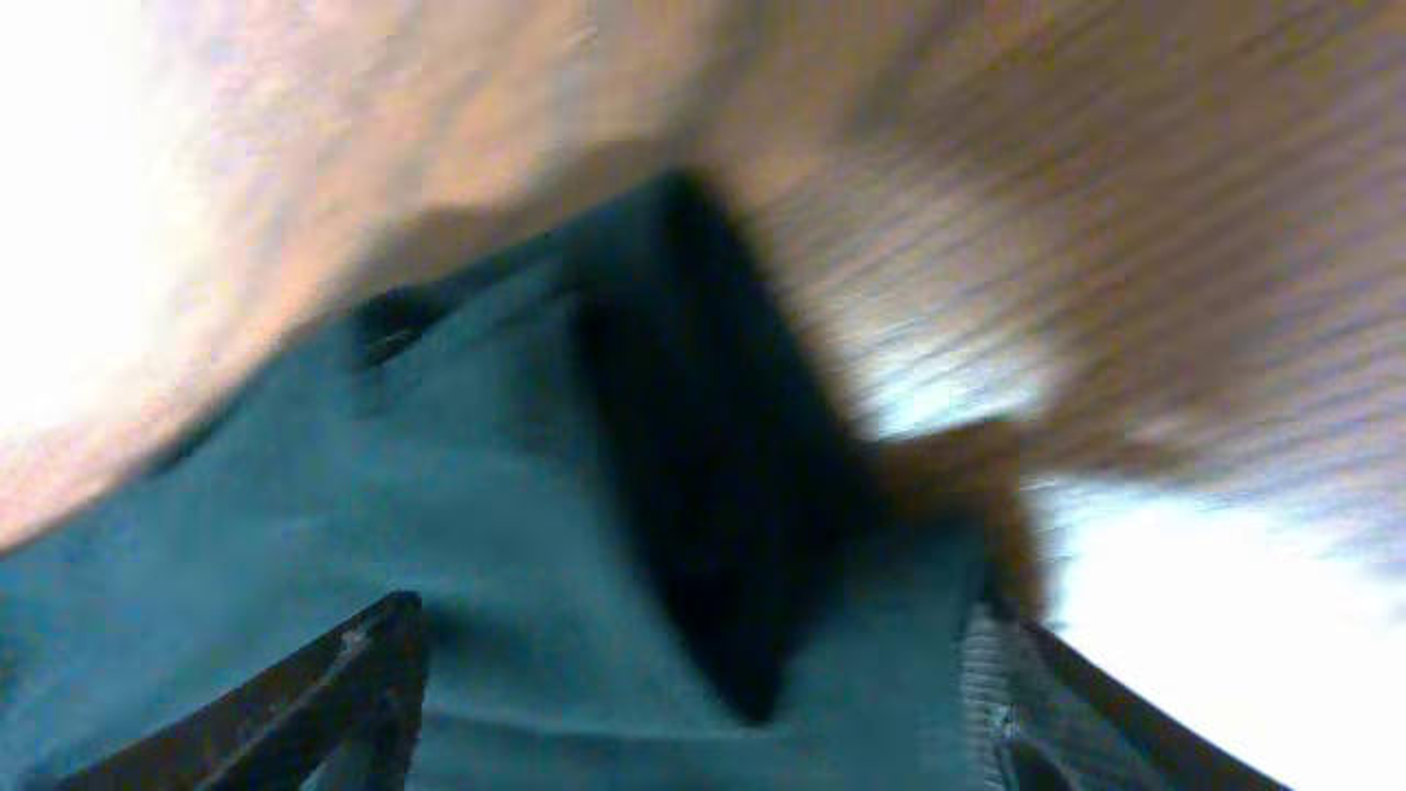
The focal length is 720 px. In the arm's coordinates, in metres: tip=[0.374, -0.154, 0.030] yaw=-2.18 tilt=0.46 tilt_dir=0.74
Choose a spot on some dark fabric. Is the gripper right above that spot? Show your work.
Dark fabric: at (466, 407)
Where the gripper would land: (786, 529)
Error right in the image ≈ -0.062 m
Error up in the image ≈ 0.016 m
Image right, in the arm's axes = (cos(yaw), sin(yaw)) = (cos(-2.18), sin(-2.18)) = (-0.572, -0.820)
Image up, in the arm's axes = (-sin(yaw), cos(yaw)) = (0.820, -0.572)
Move = error right · image right + error up · image up = -0.062 · (-0.572, -0.820) + 0.016 · (0.820, -0.572) = (0.049, 0.042) m
Goal = tip + move = (0.374, -0.154) + (0.049, 0.042) = (0.423, -0.112) m
Length of the move = √(0.049² + 0.042²) = 0.065 m
Lined up (within 0.02 m)? 0.065 ≥ 0.02, so no
